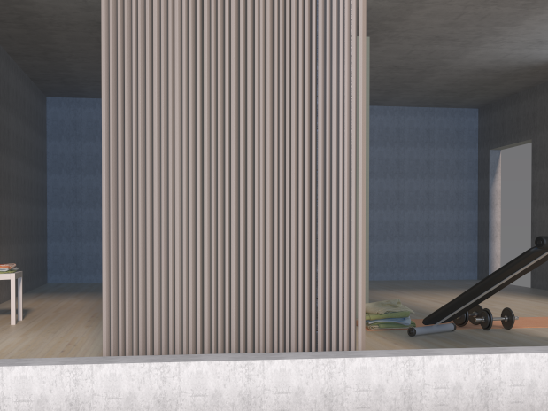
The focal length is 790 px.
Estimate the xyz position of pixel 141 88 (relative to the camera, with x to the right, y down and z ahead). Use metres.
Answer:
(-0.55, -0.48, 3.29)

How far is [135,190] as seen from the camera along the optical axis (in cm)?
327

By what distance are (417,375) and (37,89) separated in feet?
29.6

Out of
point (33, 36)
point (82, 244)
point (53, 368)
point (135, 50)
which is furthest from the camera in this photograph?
point (82, 244)

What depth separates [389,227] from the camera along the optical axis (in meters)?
12.5

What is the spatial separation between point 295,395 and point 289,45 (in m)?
1.47

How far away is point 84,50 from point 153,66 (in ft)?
19.2

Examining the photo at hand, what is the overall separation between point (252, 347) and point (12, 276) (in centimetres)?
380

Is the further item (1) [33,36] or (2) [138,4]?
(1) [33,36]

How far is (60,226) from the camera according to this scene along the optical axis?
11.8 m

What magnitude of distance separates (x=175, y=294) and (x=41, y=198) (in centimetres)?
847

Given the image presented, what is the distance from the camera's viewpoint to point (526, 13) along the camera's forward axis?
723 cm

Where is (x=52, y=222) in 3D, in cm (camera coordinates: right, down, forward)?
(-330, 26, 1177)

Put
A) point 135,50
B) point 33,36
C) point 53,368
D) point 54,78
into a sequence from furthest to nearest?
point 54,78, point 33,36, point 135,50, point 53,368

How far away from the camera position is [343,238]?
3430 mm

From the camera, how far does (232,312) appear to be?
331 centimetres

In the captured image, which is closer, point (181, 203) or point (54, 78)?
point (181, 203)

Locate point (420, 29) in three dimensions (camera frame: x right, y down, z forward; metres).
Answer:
(1.45, -1.73, 7.81)

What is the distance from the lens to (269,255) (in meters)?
3.34

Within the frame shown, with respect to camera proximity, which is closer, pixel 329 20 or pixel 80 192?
pixel 329 20

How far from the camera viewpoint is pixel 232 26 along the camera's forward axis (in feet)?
11.0

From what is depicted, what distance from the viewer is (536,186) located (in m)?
10.7

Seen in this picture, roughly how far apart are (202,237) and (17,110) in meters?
6.87
